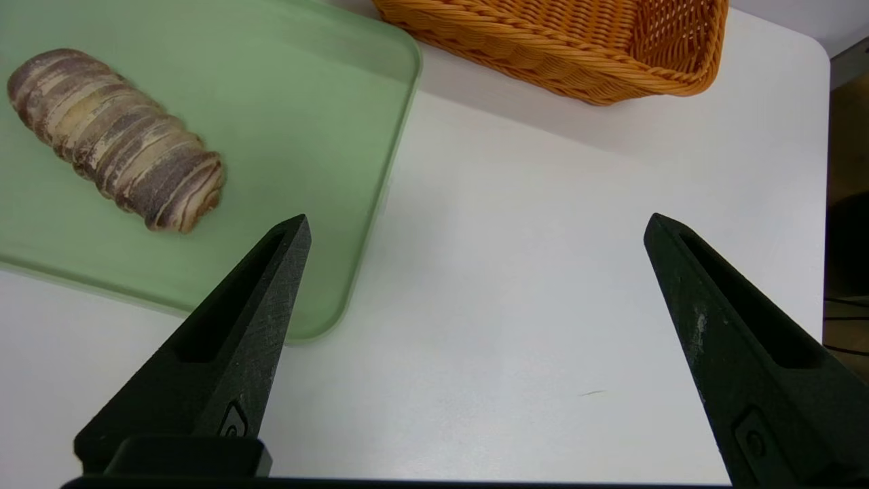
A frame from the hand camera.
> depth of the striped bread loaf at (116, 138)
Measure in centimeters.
Roughly 28.1 cm.
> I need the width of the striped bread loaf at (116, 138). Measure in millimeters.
I'd estimate 68 mm.
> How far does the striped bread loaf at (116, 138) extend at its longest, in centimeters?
That's around 14.9 cm.
